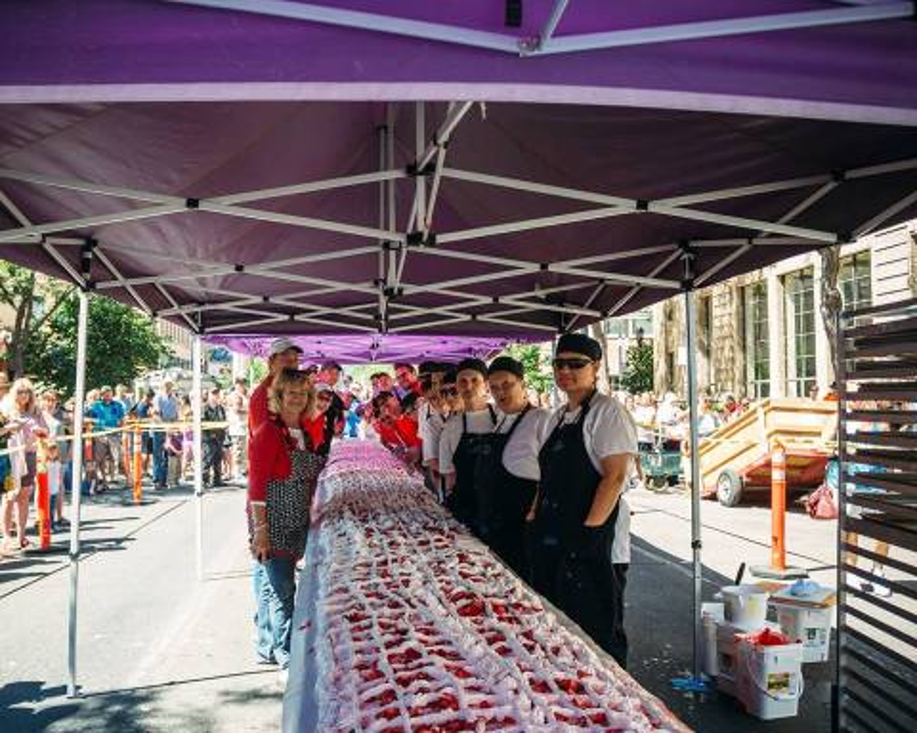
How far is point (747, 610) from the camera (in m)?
5.12
